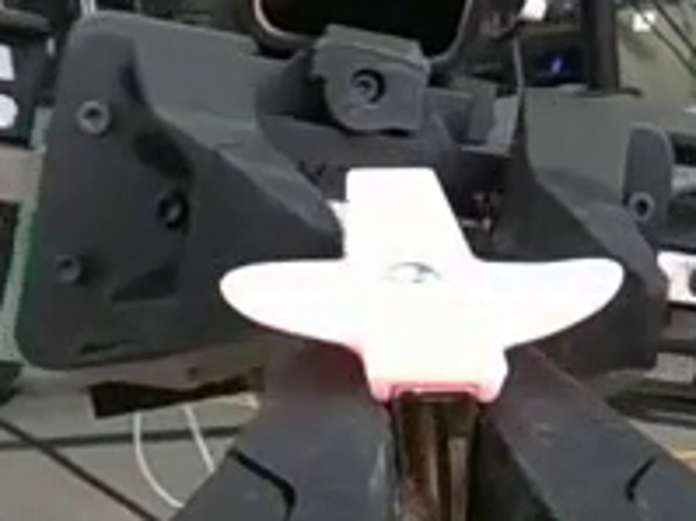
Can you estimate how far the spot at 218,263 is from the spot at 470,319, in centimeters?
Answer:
6.1 centimetres
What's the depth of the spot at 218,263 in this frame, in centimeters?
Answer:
14.7 centimetres
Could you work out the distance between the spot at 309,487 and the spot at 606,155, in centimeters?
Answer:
13.3 centimetres
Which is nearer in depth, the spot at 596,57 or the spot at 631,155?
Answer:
the spot at 631,155
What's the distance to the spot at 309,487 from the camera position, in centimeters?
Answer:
7.1 centimetres
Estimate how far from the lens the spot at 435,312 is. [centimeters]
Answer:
9.2 centimetres
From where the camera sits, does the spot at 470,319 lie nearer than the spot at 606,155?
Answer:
yes
